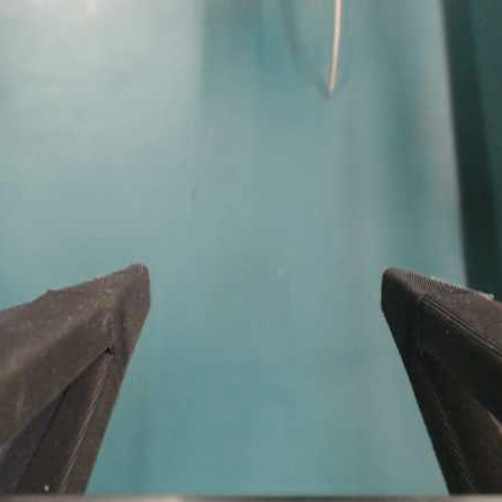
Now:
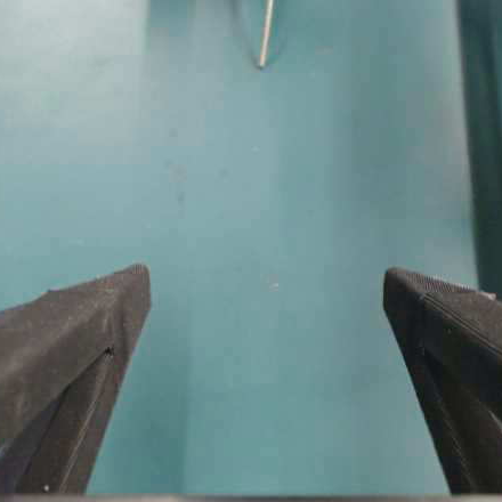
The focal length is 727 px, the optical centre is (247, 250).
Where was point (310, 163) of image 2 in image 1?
[313, 166]
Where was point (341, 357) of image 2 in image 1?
[342, 337]
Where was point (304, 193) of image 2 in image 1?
[307, 192]
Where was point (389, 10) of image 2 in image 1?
[383, 31]
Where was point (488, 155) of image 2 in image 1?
[473, 160]
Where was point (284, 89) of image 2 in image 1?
[289, 100]
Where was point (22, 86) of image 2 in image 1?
[51, 95]
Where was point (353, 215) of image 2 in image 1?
[351, 211]
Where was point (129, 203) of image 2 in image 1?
[149, 200]
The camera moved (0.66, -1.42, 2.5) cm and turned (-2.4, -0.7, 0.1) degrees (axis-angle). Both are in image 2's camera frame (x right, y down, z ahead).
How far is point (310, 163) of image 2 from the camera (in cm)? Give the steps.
Same point in image 1: (313, 166)
Lens distortion: small
Corrected for the turn = (313, 166) rotated by (2.4, 0.7, -0.1) degrees = (322, 135)
Disparity in y = 135 - 163 = -28 px
Pixels from centre = 135 - 250 = -115 px
Depth = (focal length * move down - pixels from centre * move ahead) / disparity = (727 * (-1.42) - (-115) * 2.5) / (-28) = (-1032.34 - (-287.5)) / (-28) = -744.84 / (-28) = 26.6 cm
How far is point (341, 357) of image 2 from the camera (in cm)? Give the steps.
Same point in image 1: (342, 337)
Lens distortion: small
Corrected for the turn = (342, 337) rotated by (2.4, 0.7, -0.1) degrees = (351, 306)
Disparity in y = 306 - 357 = -51 px
Pixels from centre = 306 - 250 = 56 px
Depth = (focal length * move down - pixels from centre * move ahead) / disparity = (727 * (-1.42) - 56 * 2.5) / (-51) = (-1032.34 - 140) / (-51) = -1172.34 / (-51) = 23.0 cm
